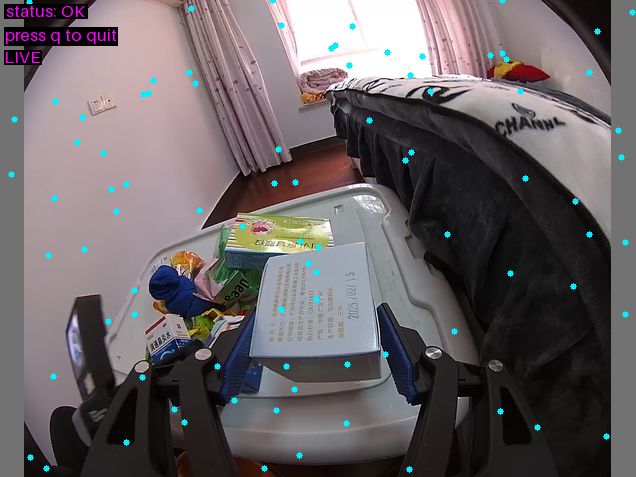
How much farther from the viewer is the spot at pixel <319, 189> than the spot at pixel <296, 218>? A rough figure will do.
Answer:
101cm
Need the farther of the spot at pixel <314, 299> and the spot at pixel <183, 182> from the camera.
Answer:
The spot at pixel <183, 182>
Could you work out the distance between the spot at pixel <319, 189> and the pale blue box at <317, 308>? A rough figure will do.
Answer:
131cm
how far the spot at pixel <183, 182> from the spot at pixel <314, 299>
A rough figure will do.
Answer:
133cm
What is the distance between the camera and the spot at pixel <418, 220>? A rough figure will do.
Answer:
27cm
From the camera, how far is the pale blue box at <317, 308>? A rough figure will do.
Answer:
10cm
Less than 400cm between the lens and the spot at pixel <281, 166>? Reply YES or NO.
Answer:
YES
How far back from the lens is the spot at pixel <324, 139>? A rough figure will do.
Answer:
192cm
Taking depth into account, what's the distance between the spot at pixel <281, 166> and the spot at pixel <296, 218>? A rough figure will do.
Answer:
178cm
